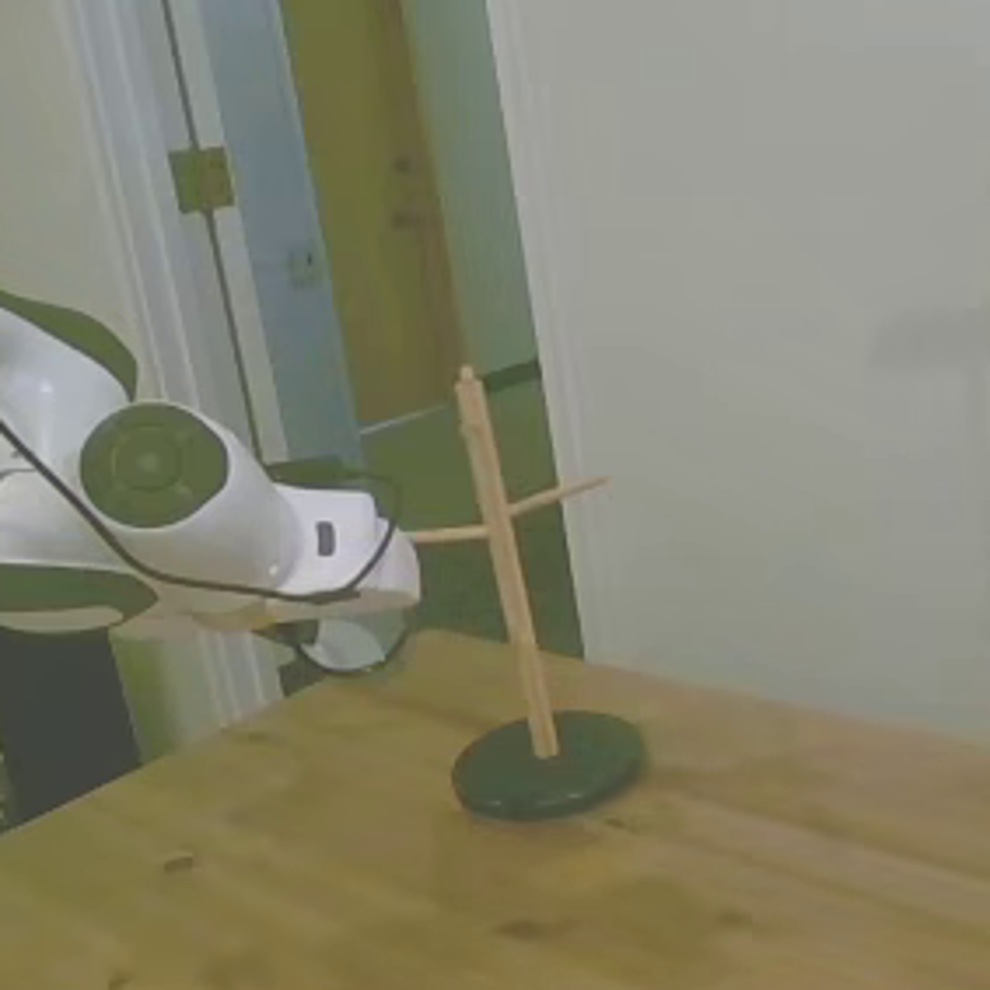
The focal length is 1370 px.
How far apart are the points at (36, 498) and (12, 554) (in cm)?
3.3
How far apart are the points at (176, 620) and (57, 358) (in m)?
0.21
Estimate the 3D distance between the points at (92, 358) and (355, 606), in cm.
23.7
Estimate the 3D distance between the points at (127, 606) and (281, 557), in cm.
9.1
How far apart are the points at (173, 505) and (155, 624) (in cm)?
23.0
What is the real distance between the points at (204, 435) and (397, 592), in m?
0.20
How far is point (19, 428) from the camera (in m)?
0.73
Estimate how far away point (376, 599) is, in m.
0.90
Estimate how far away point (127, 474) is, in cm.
68.6
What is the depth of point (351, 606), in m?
0.90
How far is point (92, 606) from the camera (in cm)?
72.3
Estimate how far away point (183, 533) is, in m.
0.69
